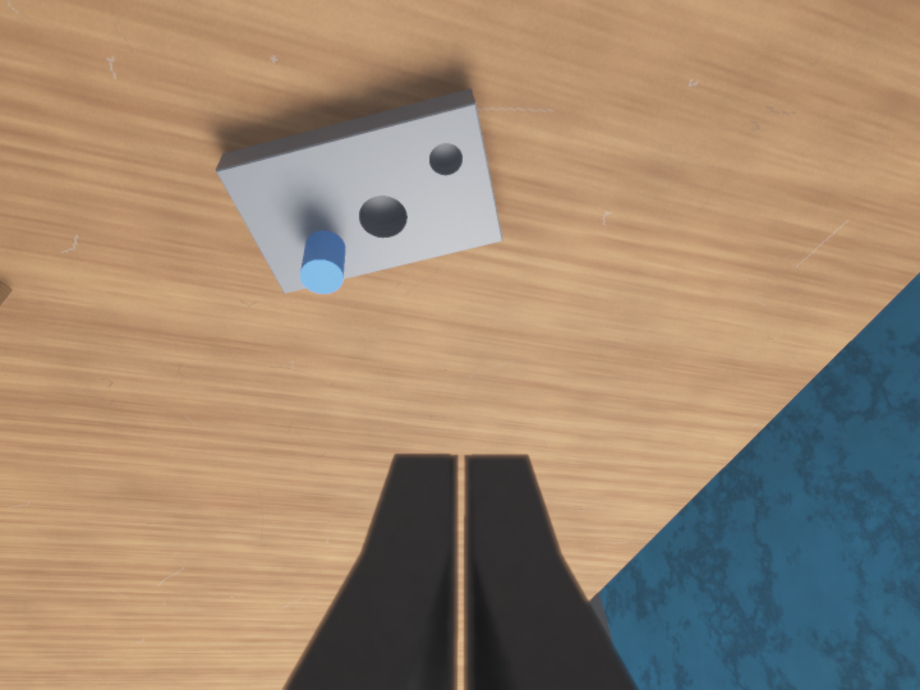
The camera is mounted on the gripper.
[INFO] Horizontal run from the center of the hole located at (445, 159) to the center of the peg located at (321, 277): 0.053 meters
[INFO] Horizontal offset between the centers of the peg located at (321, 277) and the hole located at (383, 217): 0.024 meters
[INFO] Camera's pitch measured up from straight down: 44°
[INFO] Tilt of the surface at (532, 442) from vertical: 90°
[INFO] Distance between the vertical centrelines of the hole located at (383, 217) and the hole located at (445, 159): 0.030 meters
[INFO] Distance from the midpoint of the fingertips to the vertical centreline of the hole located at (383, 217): 0.033 meters
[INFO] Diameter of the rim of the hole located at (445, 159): 0.011 meters
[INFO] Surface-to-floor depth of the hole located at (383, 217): 0.010 meters
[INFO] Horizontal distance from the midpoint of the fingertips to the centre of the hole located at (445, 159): 0.013 meters
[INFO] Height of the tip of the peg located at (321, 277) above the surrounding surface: 0.018 meters
